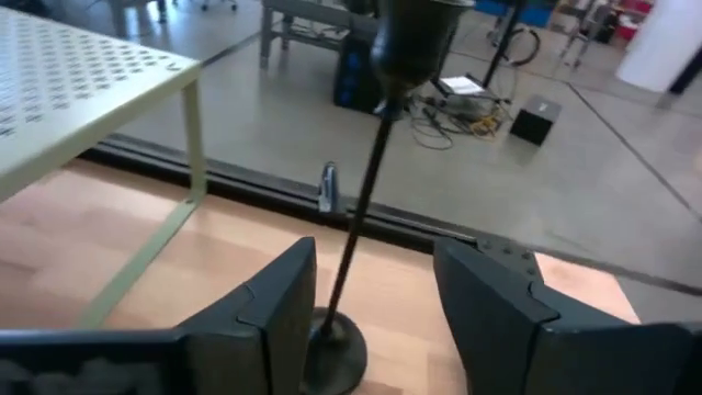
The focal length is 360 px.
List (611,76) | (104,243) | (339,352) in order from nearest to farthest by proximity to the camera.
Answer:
(339,352) → (104,243) → (611,76)

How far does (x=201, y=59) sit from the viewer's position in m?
2.741

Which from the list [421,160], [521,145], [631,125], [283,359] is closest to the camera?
[283,359]

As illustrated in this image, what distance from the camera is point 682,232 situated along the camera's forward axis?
7.055 ft

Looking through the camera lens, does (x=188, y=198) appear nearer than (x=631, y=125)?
Yes

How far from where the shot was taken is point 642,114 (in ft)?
12.764

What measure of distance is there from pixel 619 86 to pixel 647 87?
1.669ft

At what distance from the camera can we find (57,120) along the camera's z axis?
178 millimetres

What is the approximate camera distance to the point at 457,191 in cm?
202.6

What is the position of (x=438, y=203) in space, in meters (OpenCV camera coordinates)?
(0.461, 0.035, 1.888)

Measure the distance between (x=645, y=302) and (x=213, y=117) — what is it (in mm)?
2388

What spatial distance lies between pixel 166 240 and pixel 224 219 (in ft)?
0.177

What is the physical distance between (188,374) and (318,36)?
317.0cm

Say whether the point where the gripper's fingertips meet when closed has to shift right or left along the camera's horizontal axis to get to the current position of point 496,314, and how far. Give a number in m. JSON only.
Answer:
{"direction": "right", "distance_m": 0.019}

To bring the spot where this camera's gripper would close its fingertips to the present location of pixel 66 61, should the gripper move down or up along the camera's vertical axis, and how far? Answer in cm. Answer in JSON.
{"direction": "up", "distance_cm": 10.6}

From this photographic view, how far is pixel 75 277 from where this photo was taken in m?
0.260

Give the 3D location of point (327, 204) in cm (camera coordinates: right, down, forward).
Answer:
(-2.2, 0.7, 34.5)

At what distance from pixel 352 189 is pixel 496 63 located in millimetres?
1989

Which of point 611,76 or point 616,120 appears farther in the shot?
point 611,76

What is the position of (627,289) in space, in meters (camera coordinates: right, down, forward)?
(1.288, 0.428, 1.647)

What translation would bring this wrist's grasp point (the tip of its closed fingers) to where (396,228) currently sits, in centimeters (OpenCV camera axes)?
(3.5, 1.3, 24.9)

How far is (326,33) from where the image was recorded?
3076 millimetres

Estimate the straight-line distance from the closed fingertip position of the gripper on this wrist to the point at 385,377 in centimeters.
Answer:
17.3

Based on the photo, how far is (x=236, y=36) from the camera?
3.304m

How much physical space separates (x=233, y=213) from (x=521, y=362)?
0.321m

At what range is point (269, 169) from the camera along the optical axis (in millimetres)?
1820
